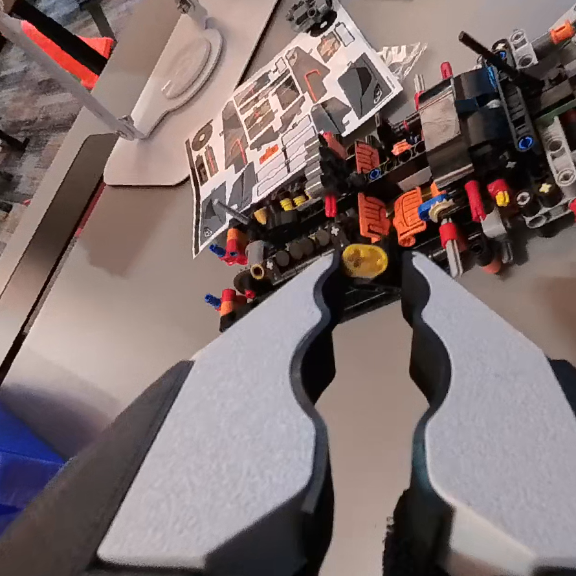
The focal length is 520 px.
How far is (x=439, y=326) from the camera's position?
99mm

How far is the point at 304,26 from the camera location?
1.288ft

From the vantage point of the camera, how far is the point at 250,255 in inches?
10.33

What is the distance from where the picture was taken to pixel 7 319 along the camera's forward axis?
1.839 feet

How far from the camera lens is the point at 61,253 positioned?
21.15 inches

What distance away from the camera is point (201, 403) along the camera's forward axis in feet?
0.287

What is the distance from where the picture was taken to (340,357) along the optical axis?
0.807 ft

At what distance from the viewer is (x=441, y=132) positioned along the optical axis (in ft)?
0.661
